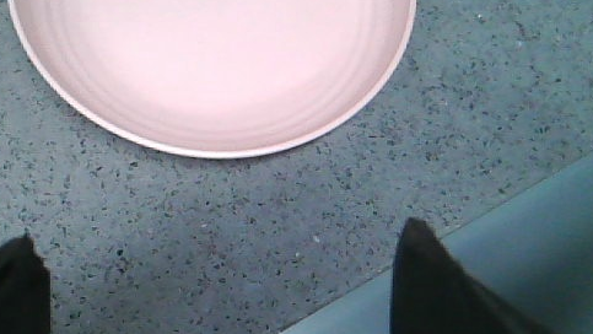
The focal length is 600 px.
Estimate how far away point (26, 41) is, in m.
0.271
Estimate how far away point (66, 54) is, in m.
0.289
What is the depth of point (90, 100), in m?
0.278
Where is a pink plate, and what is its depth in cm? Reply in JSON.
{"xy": [214, 20], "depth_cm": 31.2}
